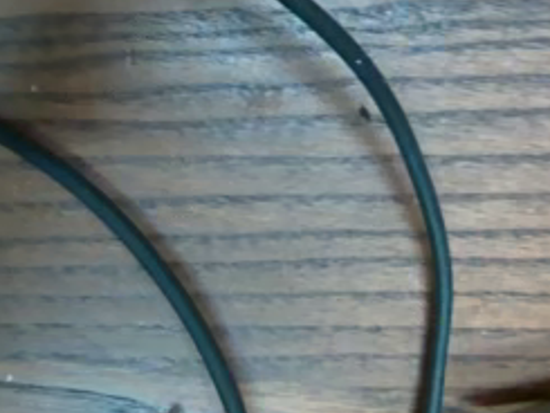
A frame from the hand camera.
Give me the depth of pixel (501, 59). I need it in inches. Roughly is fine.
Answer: 6 inches
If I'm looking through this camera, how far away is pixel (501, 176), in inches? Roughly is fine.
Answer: 6 inches
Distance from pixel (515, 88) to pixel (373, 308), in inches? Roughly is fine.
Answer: 2 inches
